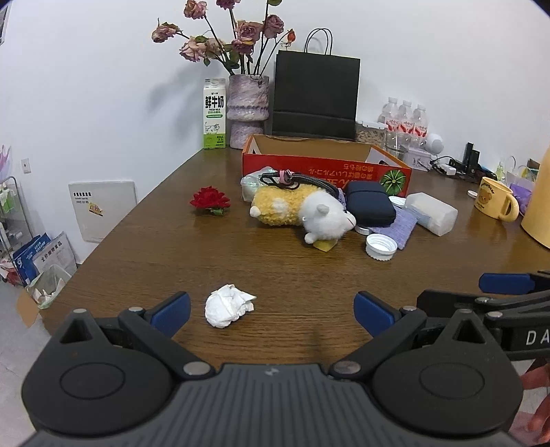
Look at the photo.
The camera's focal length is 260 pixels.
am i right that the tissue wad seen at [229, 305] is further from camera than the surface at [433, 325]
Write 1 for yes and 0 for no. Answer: 1
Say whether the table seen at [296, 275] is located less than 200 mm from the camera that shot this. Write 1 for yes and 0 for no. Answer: 0
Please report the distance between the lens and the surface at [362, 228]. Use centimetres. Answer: 35.4 cm.
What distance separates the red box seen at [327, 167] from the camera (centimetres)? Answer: 45.0 cm.
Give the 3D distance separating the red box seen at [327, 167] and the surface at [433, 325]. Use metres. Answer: 0.399 m.
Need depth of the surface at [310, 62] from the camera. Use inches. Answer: 25.8 in.
